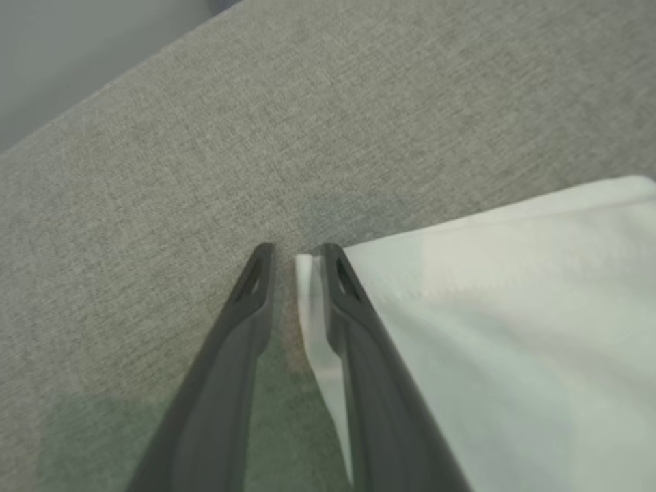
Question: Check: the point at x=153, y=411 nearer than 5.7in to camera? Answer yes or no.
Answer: Yes.

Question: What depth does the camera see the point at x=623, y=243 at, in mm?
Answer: 101mm.

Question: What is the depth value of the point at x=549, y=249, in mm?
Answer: 101mm.

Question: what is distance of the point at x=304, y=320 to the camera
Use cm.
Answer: 9.7cm.

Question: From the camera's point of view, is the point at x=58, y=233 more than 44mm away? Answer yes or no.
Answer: Yes.

